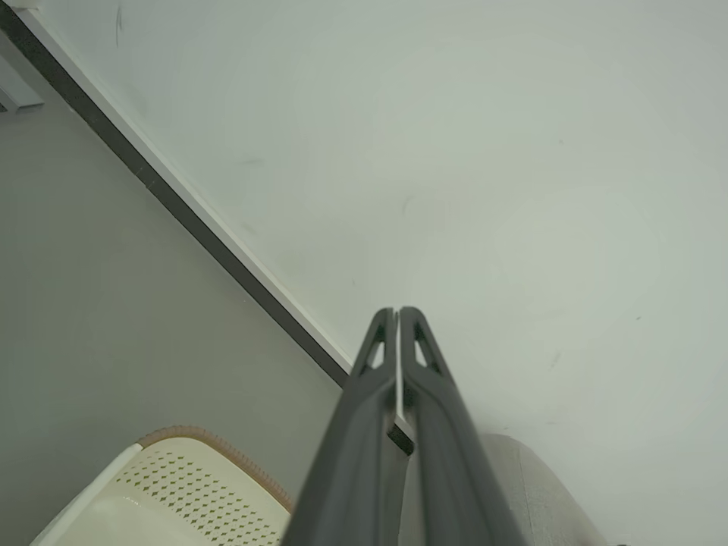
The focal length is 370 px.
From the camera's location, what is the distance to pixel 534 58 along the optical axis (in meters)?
0.484

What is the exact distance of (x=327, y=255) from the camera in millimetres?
687

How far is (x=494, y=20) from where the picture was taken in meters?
0.475

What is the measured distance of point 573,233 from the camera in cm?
58.0

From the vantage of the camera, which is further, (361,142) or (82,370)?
(361,142)

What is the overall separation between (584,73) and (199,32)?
1.779 feet

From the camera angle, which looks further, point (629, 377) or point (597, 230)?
point (629, 377)

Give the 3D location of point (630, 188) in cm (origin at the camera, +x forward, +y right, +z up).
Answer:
(53.2, 40.3, 12.9)

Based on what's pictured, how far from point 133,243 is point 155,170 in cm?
13.7

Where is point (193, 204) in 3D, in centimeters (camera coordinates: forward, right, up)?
(68.1, -30.3, 12.2)

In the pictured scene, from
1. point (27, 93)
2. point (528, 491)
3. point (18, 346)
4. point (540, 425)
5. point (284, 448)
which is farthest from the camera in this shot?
point (540, 425)

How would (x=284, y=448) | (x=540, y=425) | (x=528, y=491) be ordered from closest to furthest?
(x=528, y=491) → (x=284, y=448) → (x=540, y=425)

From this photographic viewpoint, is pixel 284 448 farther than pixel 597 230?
Yes

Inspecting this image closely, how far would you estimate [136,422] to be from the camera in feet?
1.606

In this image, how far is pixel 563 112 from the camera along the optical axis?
506 millimetres

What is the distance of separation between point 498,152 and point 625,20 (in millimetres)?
216

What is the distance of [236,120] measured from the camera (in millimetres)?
602

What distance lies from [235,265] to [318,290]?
168 mm

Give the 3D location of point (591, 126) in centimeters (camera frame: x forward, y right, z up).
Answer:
(50.6, 32.2, 20.9)

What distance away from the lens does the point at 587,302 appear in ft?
2.073

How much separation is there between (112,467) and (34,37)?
2.183ft

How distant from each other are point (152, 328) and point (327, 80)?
453 mm

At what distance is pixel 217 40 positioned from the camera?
21.75 inches
